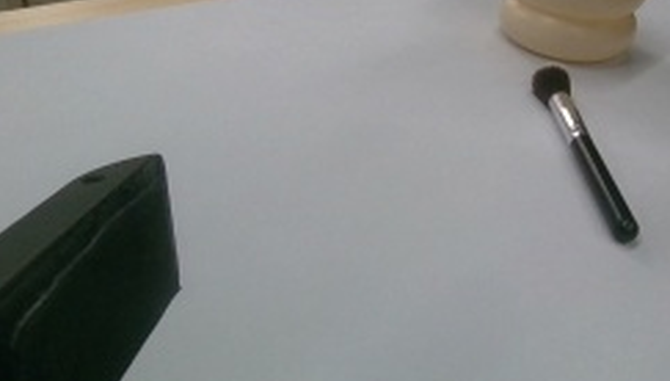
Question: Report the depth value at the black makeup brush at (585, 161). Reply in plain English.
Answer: Along the camera's viewing axis, the black makeup brush at (585, 161) is 293 mm out.

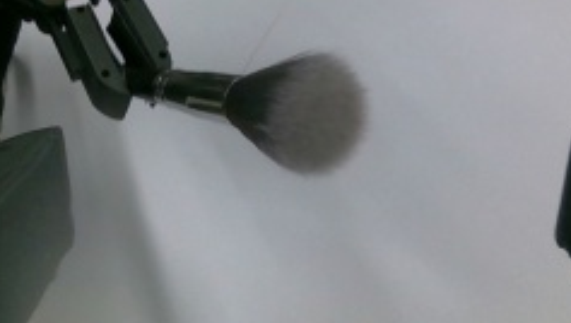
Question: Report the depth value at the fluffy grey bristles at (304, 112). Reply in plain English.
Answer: Along the camera's viewing axis, the fluffy grey bristles at (304, 112) is 103 mm out.

